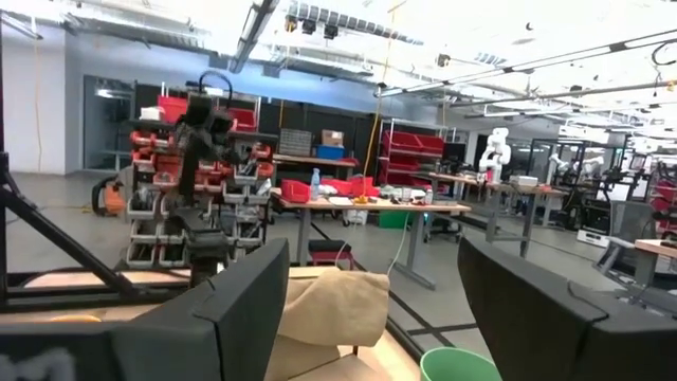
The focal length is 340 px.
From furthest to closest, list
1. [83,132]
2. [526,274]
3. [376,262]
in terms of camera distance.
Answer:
[83,132] → [376,262] → [526,274]

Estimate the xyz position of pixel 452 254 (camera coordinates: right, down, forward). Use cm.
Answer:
(133.1, 74.8, 404.3)

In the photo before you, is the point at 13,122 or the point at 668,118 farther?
the point at 668,118

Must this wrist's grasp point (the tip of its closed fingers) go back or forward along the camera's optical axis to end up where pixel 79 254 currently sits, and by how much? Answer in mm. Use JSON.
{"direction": "forward", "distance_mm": 525}

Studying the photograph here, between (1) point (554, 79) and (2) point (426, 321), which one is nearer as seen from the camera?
(2) point (426, 321)

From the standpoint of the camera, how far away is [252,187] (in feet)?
7.336

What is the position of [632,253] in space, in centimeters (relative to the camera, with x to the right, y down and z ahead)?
(237.6, 50.4, 273.7)

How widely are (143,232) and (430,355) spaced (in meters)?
2.202

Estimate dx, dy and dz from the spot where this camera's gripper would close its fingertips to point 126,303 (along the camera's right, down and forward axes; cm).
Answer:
(-44.6, 20.8, 57.5)

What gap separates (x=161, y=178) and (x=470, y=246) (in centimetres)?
234.0

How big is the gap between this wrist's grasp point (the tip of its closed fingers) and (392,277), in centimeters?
316.5

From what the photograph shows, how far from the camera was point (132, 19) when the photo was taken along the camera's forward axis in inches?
164.09

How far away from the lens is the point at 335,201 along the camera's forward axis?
2.512 m

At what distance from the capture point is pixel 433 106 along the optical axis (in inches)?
224.48

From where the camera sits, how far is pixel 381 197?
2.938m

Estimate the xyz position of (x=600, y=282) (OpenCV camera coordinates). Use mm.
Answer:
(2706, 941, 3499)

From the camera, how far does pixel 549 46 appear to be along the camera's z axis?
4273 millimetres

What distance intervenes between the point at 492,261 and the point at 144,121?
232.6cm

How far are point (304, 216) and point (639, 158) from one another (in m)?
5.555

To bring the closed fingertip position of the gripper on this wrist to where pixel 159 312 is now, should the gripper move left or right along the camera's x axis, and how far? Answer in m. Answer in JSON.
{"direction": "left", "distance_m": 0.043}

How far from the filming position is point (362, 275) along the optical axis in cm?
51.6

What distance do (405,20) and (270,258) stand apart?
4.529 meters

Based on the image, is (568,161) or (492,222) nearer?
(492,222)

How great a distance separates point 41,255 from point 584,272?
204.83 inches

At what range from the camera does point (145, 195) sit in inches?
80.67

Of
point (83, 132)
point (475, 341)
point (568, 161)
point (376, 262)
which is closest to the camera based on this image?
point (475, 341)

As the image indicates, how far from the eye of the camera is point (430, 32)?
425.0cm
